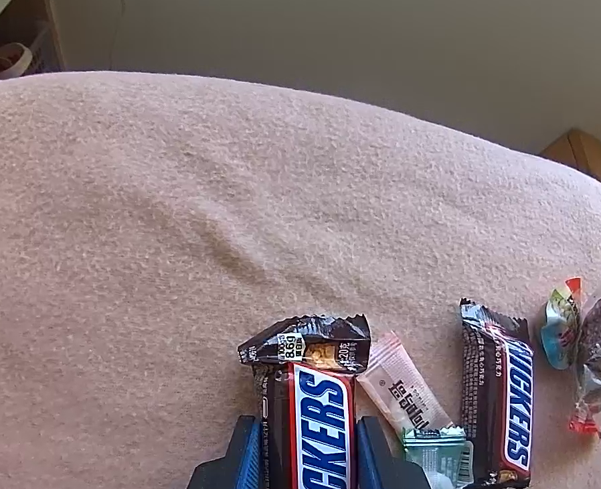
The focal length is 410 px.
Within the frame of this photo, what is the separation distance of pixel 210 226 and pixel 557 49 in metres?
0.684

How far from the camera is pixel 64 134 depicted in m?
0.147

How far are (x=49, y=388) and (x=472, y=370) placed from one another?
0.151 metres

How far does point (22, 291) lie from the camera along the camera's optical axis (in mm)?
120

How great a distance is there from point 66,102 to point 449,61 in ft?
2.042

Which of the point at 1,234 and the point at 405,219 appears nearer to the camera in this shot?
the point at 1,234

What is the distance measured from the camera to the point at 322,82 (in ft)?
2.212

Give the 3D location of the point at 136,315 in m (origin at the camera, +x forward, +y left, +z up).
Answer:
(0.127, 0.055, -0.022)

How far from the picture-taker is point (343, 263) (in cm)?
15.2

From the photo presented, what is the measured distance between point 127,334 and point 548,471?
0.604 feet

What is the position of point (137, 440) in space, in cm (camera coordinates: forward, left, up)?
(11.1, 5.2, -5.9)

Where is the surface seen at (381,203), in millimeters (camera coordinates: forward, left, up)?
(168, -33, 17)

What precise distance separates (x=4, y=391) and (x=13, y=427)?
0.042ft

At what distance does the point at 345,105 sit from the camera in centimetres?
18.8

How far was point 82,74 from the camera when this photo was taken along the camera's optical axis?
0.164 metres

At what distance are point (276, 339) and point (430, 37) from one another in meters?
0.612

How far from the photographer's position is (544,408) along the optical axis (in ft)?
0.493

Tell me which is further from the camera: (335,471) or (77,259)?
(77,259)

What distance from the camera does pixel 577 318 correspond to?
15.3 cm

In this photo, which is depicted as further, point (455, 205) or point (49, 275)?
point (455, 205)

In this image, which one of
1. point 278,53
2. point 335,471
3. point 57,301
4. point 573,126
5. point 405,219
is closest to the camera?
point 335,471

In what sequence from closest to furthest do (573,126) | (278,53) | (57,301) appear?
(57,301) < (278,53) < (573,126)

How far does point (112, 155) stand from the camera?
148mm
